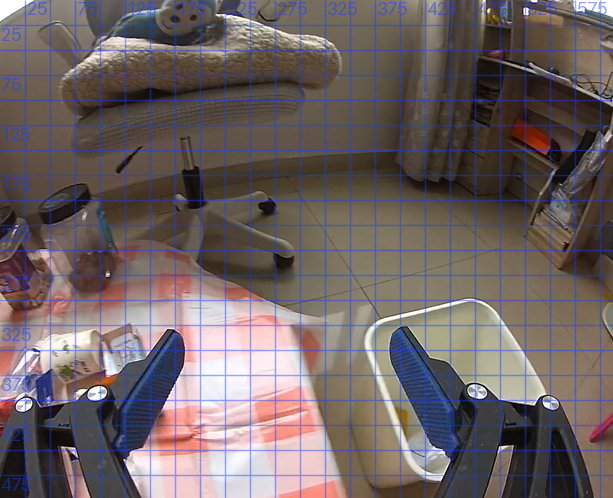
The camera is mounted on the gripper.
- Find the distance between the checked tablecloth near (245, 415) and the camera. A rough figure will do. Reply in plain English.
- It's 10 in away.
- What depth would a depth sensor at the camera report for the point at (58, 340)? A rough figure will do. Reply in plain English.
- Its depth is about 10 in.
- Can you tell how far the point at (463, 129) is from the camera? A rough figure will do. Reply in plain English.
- Its depth is about 45 in.
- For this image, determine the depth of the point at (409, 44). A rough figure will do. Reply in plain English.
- Looks like 43 in.
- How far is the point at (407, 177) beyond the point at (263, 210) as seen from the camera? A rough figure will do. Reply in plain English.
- The point at (407, 177) is farther by 13 in.
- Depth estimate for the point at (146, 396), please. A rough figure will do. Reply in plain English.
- About 3 in from the camera.
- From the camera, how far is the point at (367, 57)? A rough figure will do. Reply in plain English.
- 44 in or so.
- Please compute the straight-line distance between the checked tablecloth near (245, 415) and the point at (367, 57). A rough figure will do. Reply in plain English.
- Best guess: 55 in.
